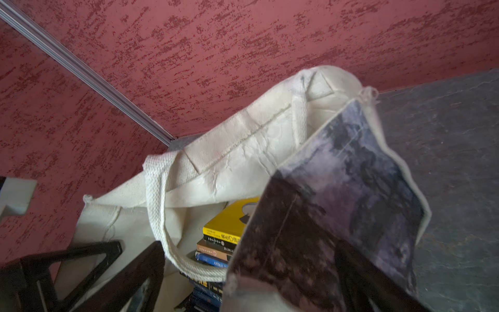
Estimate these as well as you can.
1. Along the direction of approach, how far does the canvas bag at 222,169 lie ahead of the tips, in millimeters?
87 millimeters
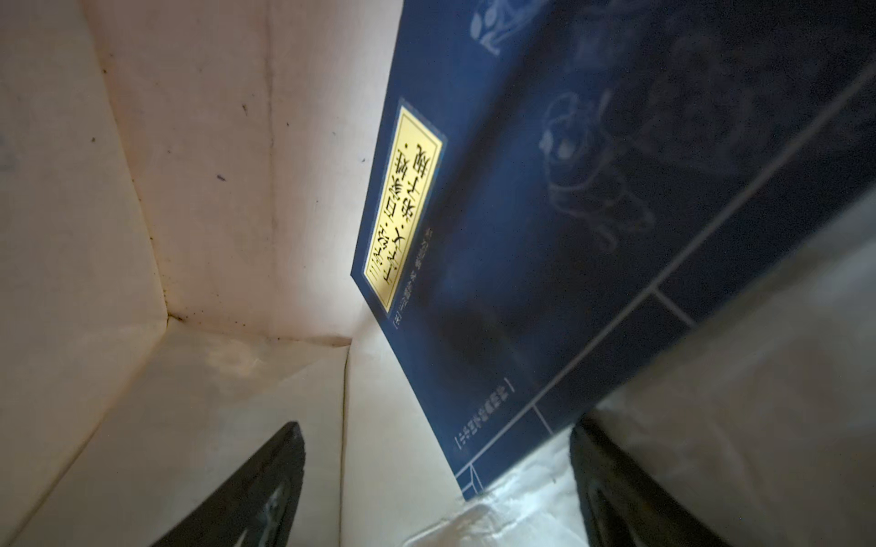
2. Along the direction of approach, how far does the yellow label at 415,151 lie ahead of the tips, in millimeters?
53 millimeters
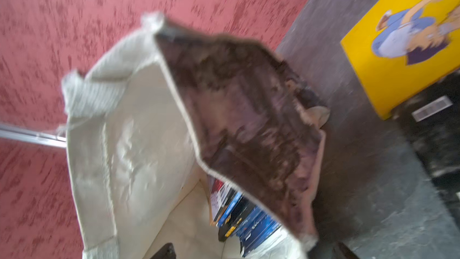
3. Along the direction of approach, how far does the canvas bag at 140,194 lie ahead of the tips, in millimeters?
120 millimeters
